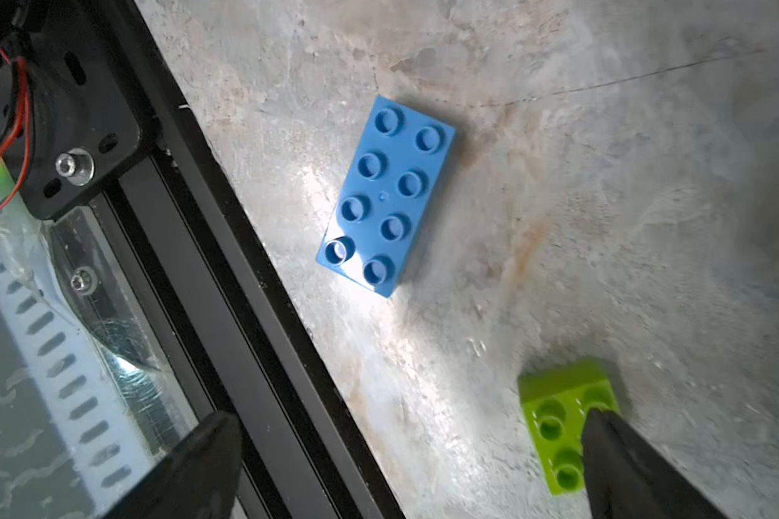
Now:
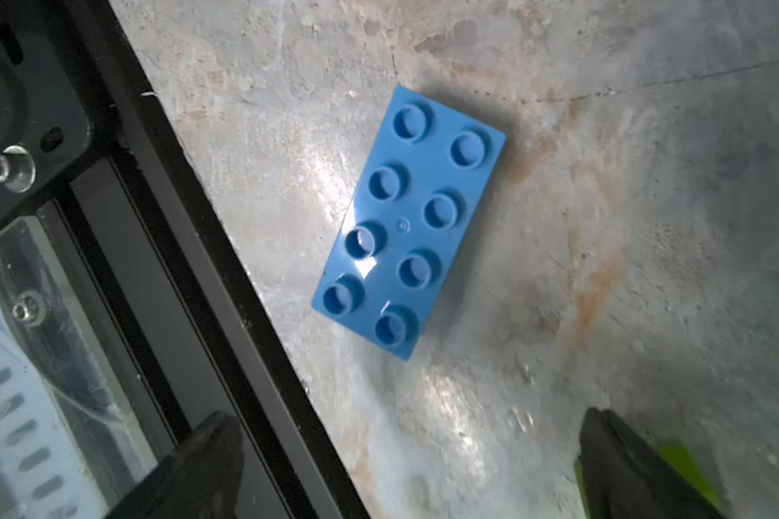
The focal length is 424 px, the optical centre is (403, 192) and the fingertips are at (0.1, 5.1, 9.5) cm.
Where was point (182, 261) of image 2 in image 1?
[210, 237]
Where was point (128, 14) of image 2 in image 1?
[168, 45]
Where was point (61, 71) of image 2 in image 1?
[116, 89]
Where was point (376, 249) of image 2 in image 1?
[363, 214]
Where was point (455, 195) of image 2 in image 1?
[420, 173]
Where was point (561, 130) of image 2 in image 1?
[499, 127]
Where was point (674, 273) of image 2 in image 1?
[583, 229]
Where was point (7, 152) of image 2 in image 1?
[72, 153]
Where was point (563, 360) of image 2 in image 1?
[506, 299]
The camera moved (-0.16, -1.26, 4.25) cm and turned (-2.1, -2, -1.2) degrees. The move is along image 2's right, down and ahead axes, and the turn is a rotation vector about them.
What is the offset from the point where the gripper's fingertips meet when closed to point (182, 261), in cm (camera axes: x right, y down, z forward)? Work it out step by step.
Same point in image 1: (210, 237)
Lens distortion: small
Corrected for the turn = (210, 237) rotated by (2.1, 2, 1.2) degrees = (227, 217)
Shift in x = 227 - 182 = 45 px
Pixels from centre = 227 - 403 = -176 px
Depth = (focal length * move right - pixels from centre * move ahead) / shift = (424 * (-0.16) - (-176) * 4.25) / 45 = (-67.84 - (-748)) / 45 = 680.16 / 45 = 15.1 cm
Right of the camera ≈ -7.9 cm
Down from the camera ≈ 2.3 cm
Offset = (right, down, depth) - fingertips = (-7.9, 2.3, 15.1) - (0.1, 5.1, 9.5) = (-8.0, -2.8, 5.6) cm
Would closing now pinch that exact spot? no
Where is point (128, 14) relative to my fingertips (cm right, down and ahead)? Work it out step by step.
Same point in image 1: (168, 45)
Lens distortion: small
Corrected for the turn = (168, 45) rotated by (2.1, 2, 1.2) degrees = (187, 26)
Shift in x = 187 - 128 = 59 px
Pixels from centre = 187 - 403 = -216 px
Depth = (focal length * move right - pixels from centre * move ahead) / shift = (424 * (-0.16) - (-216) * 4.25) / 59 = (-67.84 - (-918)) / 59 = 850.16 / 59 = 14.4 cm
Right of the camera ≈ -9.4 cm
Down from the camera ≈ -5.7 cm
Offset = (right, down, depth) - fingertips = (-9.4, -5.7, 14.4) - (0.1, 5.1, 9.5) = (-9.5, -10.8, 4.9) cm
Would closing now pinch that exact spot? no
